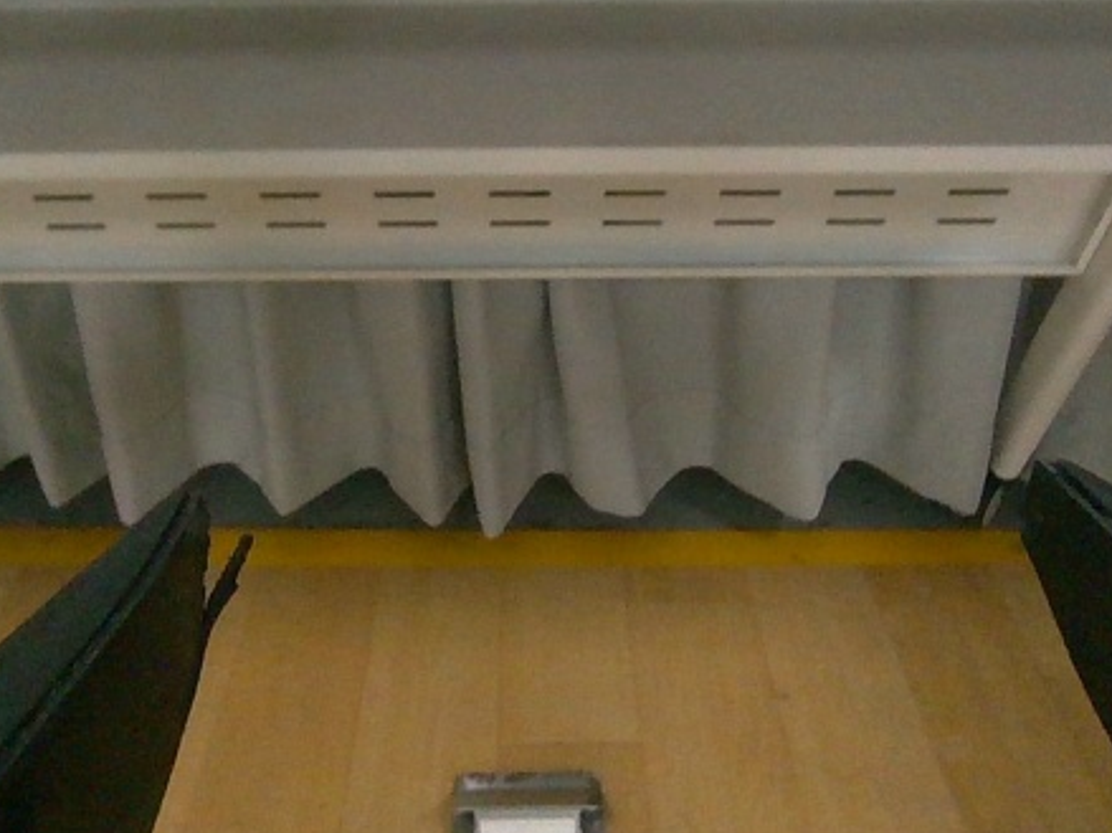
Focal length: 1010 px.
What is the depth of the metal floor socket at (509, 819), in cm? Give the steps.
Real size ≈ 10.9 cm
Endpoints: (454, 819), (601, 819)
Apparent size = 601 - 454 = 147 px
Depth = focal length · real size / apparent size = 1010 · 10.9 / 147 = 74.9 cm
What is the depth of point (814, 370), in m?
0.958
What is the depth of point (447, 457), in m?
0.980
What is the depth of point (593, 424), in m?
0.951
